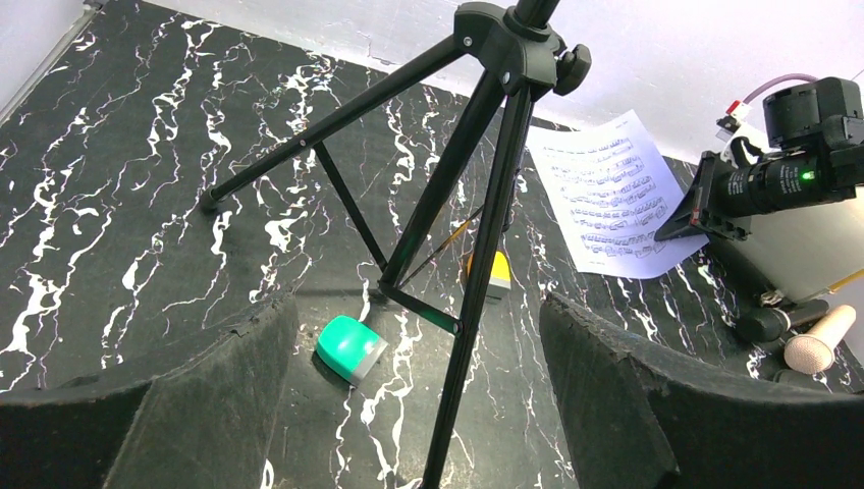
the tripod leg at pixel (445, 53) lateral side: Right.
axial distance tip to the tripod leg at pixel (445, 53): 6 in.
